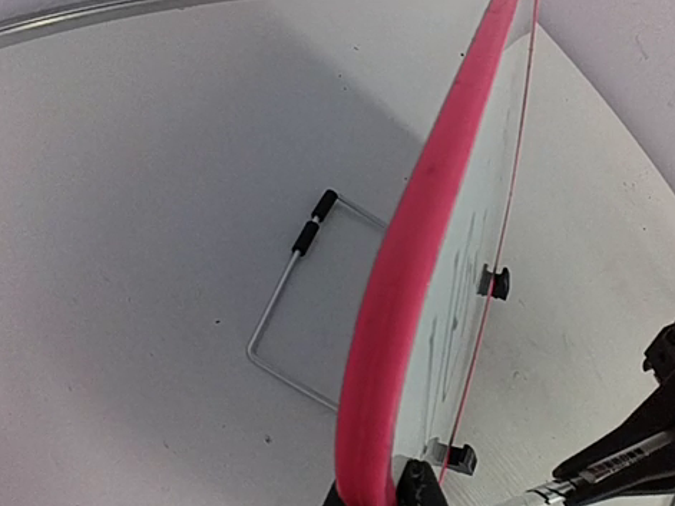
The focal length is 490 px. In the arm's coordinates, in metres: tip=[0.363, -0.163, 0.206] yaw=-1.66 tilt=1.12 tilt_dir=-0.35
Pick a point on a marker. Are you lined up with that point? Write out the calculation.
Marker: pixel (549, 493)
Spot straight below the gripper: (227, 500)
Error right in the picture: about 0.109 m
Error up in the picture: about 0.000 m
Picture right, in the arm's axes = (cos(yaw), sin(yaw)) = (cos(-1.66), sin(-1.66)) = (-0.089, -0.996)
Picture up, in the arm's axes = (-sin(yaw), cos(yaw)) = (0.996, -0.089)
Move = error right * picture right + error up * picture up = 0.109 * (-0.089, -0.996) + 0.000 * (0.996, -0.089) = (-0.010, -0.109) m
Target = tip + move = (0.363, -0.163) + (-0.010, -0.109) = (0.353, -0.272) m
Length of the move = sqrt((-0.010)^2 + (-0.109)^2) = 0.109 m
Lined up (within 0.02 m)? 0.109 >= 0.02, so no
